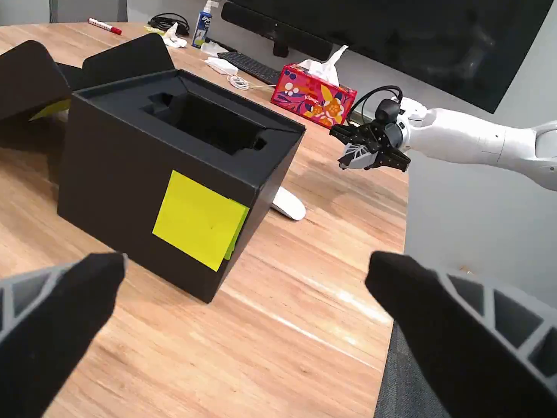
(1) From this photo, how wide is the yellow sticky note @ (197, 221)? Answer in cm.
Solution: 8.0
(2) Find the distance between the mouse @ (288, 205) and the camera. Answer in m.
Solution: 0.595
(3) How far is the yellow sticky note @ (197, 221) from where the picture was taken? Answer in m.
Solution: 0.349
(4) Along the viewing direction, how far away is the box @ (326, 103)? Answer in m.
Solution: 1.078
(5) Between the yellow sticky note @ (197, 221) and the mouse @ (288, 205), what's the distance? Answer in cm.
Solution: 27.1
